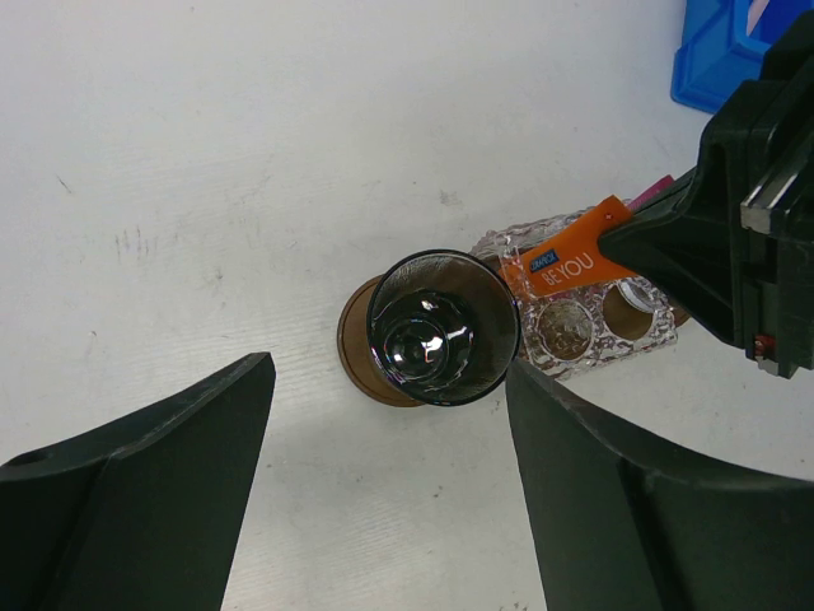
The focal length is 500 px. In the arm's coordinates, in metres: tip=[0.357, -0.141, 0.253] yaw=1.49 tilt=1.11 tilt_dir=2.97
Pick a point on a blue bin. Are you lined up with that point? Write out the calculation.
Blue bin: pixel (716, 57)
Spot straight below the gripper: (346, 399)
Error right in the image ~ 0.300 m
Error up in the image ~ 0.287 m
Image right, in the arm's axes = (cos(yaw), sin(yaw)) = (cos(1.49), sin(1.49)) = (0.081, 0.997)
Image up, in the arm's axes = (-sin(yaw), cos(yaw)) = (-0.997, 0.081)
Move = error right * image right + error up * image up = 0.300 * (0.081, 0.997) + 0.287 * (-0.997, 0.081) = (-0.262, 0.322) m
Target = tip + move = (0.357, -0.141) + (-0.262, 0.322) = (0.095, 0.181) m
Distance to move = sqrt((-0.262)**2 + 0.322**2) = 0.415 m
Lined up (within 0.02 m)? 0.415 >= 0.02, so no
